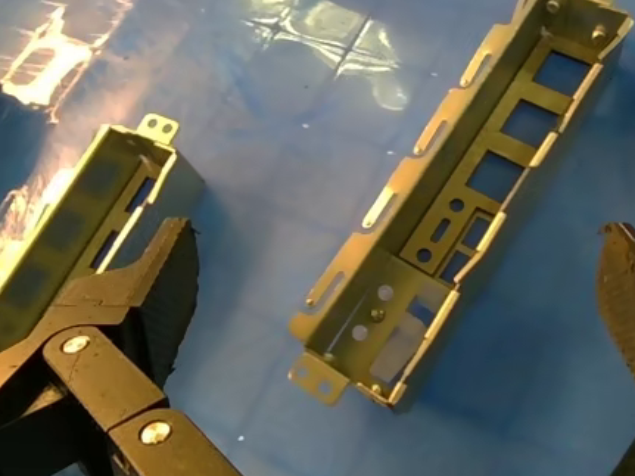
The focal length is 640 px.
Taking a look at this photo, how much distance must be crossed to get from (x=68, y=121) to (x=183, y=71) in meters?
0.046

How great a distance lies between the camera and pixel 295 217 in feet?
0.676

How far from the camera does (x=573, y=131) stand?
19.0cm

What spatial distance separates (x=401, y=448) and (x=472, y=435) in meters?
0.019

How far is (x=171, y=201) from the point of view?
20.4 cm

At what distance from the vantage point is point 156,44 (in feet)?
0.815

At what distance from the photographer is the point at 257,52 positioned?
23.6 centimetres

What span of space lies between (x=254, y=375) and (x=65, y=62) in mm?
150

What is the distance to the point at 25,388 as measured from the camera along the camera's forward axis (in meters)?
0.101

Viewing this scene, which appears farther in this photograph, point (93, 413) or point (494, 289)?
point (494, 289)

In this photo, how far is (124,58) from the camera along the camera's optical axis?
0.818ft

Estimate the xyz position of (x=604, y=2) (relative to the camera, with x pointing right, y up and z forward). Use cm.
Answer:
(8.8, 7.2, 18.6)

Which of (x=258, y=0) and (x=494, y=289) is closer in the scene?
(x=494, y=289)

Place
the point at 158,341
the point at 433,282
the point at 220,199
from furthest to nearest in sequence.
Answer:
1. the point at 220,199
2. the point at 433,282
3. the point at 158,341

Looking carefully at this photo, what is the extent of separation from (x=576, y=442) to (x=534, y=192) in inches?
2.74

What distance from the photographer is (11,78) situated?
0.844 feet

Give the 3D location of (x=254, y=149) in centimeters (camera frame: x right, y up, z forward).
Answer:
(-2.1, 3.0, 22.0)

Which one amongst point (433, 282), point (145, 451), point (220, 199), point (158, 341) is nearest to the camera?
point (145, 451)

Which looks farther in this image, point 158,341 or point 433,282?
point 433,282

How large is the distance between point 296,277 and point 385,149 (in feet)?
0.167

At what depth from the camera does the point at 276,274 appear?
200 mm

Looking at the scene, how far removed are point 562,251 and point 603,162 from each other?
32mm

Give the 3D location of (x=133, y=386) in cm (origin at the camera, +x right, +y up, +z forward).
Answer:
(-2.6, -2.1, 9.4)
